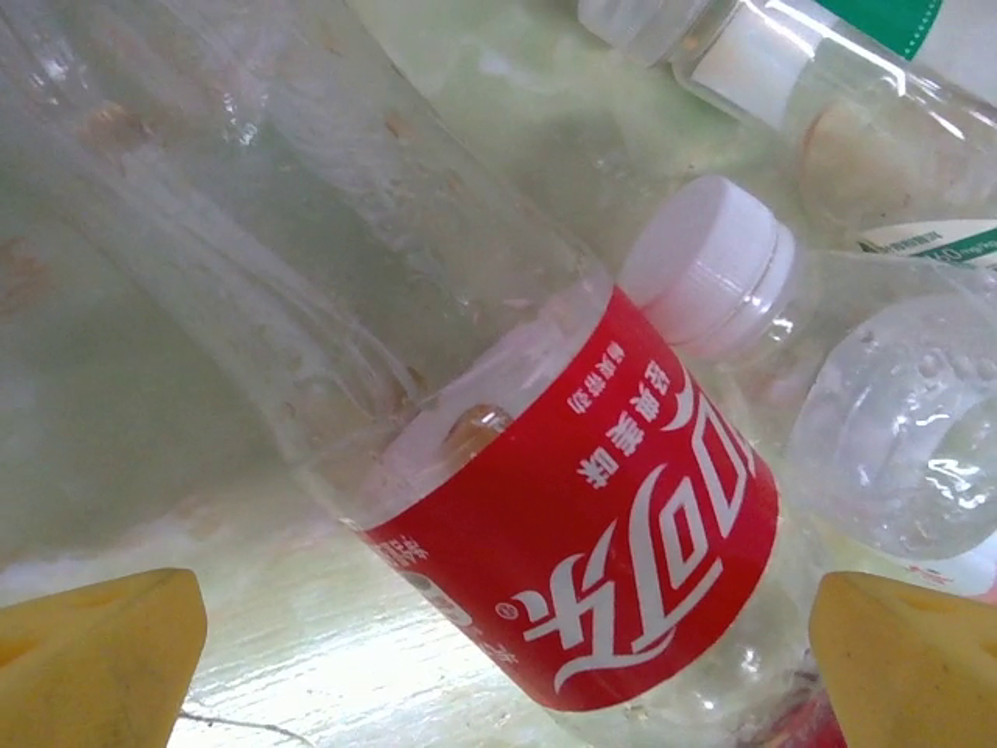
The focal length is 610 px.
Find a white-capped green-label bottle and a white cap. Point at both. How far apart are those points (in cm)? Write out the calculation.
White-capped green-label bottle: at (898, 24), depth ≈ 11.2 cm
White cap: at (708, 271), depth ≈ 10.7 cm
Gap across the image ≈ 5.9 cm
Depth gap = 11.2 − 10.7 = 0.5 cm
Distance = √(gap across the image² + depth gap²) = √(5.9² + 0.5²) = 5.9 cm
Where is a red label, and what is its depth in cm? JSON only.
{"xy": [597, 546], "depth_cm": 8.2}
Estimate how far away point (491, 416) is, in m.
0.080
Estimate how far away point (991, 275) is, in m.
0.118
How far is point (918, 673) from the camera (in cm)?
6.8
